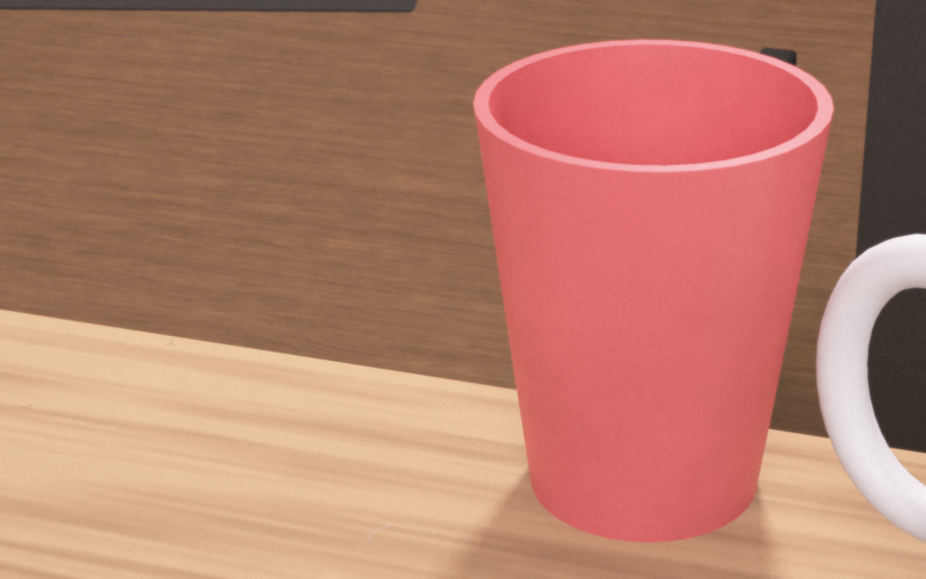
> What is the distance between the cup @ [649, 270] and the spot at [887, 255], measured point to point?
Around 0.05 metres, point to point.
> Guess how far the cup @ [649, 270] is from the lens.
Its depth is about 0.37 metres.
> Give the depth of the spot at [175, 115] relative to the camera.
That's 2.90 metres.
> Farther one, the spot at [887, 255] or the spot at [634, 141]?
It's the spot at [634, 141].
> Find the depth of the spot at [323, 271].
It's 2.41 metres away.
